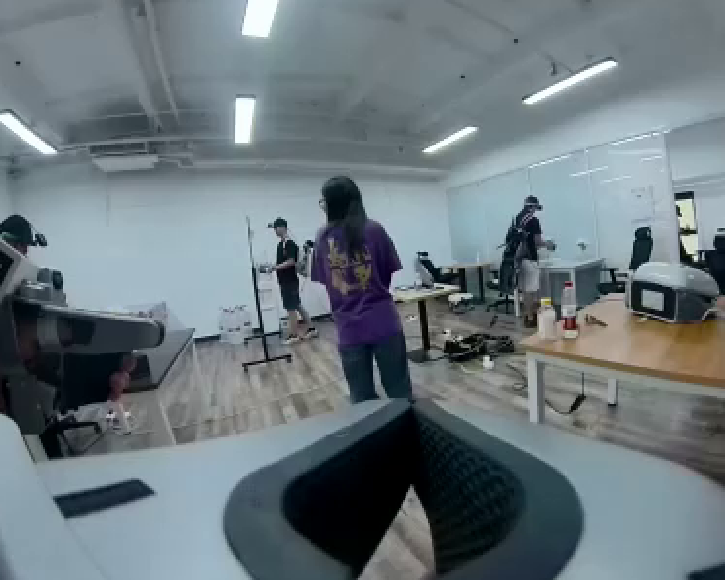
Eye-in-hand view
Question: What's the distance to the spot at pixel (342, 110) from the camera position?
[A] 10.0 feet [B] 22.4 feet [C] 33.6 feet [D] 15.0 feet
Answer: D

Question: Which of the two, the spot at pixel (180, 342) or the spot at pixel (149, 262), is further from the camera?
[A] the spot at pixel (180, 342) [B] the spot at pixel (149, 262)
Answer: B

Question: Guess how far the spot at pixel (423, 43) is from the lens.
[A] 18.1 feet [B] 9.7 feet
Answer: B

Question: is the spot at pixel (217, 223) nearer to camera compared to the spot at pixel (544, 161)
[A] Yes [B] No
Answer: B

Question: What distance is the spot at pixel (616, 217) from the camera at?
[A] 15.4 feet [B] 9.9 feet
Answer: B

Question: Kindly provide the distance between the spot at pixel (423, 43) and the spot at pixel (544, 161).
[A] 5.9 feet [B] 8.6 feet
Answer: B

